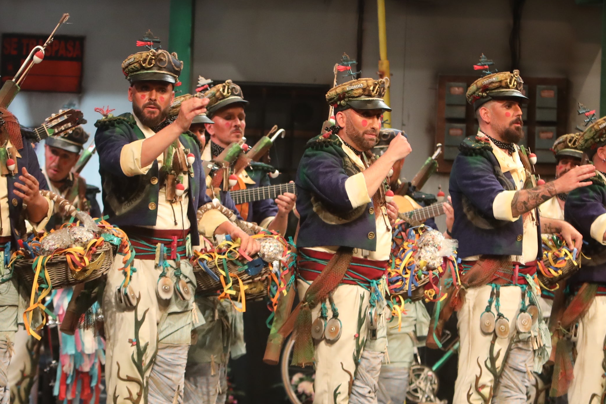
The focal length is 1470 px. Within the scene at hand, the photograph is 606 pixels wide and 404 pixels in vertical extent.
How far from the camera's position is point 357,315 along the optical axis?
696cm

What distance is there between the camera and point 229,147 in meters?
8.41

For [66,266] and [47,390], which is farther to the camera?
[47,390]

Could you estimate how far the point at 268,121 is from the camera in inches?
471

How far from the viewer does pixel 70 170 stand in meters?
8.64

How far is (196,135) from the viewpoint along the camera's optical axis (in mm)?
7617

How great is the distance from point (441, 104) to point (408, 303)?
135 inches

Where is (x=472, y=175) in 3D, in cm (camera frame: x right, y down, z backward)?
(85, -13, -743)

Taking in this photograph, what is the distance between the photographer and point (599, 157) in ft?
28.7

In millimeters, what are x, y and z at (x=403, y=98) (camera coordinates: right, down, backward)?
(821, -840, -11981)

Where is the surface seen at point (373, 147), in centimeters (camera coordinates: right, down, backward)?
(35, -27, -732)

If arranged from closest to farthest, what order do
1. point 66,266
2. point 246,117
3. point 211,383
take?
point 66,266
point 211,383
point 246,117

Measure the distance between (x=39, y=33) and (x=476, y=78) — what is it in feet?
12.8

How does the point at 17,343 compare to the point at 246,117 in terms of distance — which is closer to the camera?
the point at 17,343

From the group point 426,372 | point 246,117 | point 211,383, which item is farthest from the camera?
point 246,117

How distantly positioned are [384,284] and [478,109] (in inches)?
47.7

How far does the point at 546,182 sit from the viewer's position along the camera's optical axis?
303 inches

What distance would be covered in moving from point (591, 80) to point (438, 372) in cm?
277

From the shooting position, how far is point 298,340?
7.09 meters

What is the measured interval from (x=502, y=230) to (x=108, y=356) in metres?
2.10

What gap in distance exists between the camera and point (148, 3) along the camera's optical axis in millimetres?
11948

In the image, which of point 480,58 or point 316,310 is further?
point 480,58

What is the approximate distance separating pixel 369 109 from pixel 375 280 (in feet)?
2.71
